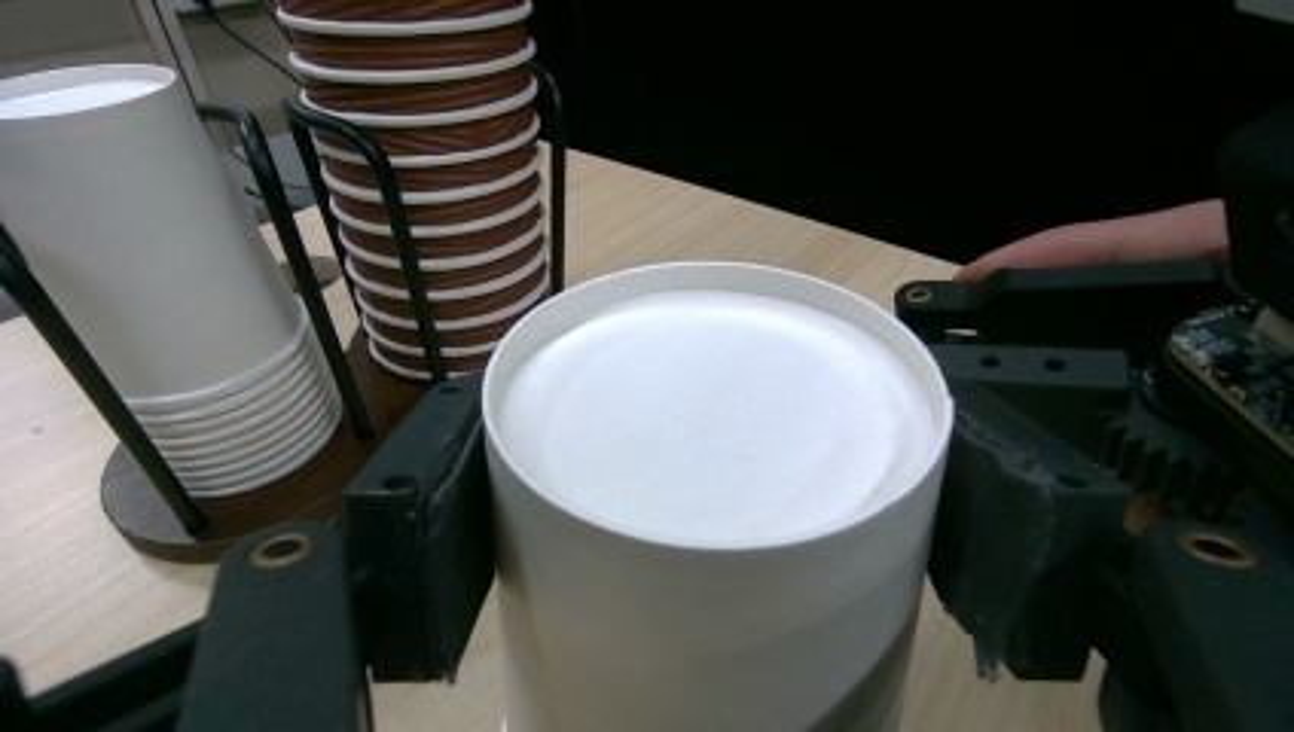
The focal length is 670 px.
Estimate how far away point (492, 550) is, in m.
0.089
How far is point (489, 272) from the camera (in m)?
0.268
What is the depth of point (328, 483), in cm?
25.0
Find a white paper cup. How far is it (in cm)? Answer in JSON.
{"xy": [715, 407], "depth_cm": 8.6}
